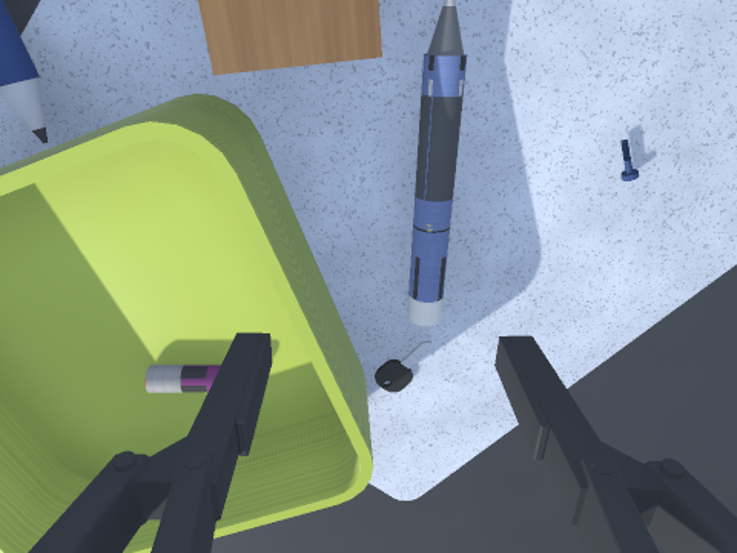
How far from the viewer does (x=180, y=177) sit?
0.727 ft

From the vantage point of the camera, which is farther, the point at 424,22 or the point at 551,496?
the point at 551,496

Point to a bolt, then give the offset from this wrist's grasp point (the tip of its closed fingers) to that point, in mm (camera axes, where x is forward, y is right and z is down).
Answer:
(628, 166), offset (68, 112, -73)

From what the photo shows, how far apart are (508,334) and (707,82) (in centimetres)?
14.4

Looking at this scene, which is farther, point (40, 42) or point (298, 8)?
point (40, 42)

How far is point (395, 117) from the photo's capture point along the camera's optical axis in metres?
0.22

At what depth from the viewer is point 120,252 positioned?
236 millimetres

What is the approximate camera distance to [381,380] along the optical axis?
28.2cm

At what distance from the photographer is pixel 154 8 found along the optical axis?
194 millimetres

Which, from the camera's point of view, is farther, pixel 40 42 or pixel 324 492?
pixel 324 492

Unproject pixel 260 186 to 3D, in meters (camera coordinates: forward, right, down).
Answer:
(0.190, -0.041, -0.034)

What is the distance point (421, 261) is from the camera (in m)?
0.23

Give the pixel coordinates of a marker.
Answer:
(436,166)

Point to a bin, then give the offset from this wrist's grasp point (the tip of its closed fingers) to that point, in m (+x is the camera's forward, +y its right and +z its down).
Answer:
(79, 320), offset (0.089, -0.151, -0.001)

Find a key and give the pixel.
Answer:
(399, 369)

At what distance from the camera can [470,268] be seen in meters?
0.26

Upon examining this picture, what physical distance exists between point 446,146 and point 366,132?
36 millimetres

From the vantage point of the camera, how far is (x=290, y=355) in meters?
0.27

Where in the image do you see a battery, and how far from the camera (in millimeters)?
(180,378), 257 millimeters

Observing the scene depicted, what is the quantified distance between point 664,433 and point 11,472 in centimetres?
37.5

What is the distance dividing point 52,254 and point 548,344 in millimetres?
256

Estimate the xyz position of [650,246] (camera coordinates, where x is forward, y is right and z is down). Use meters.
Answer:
(0.256, 0.140, -0.015)
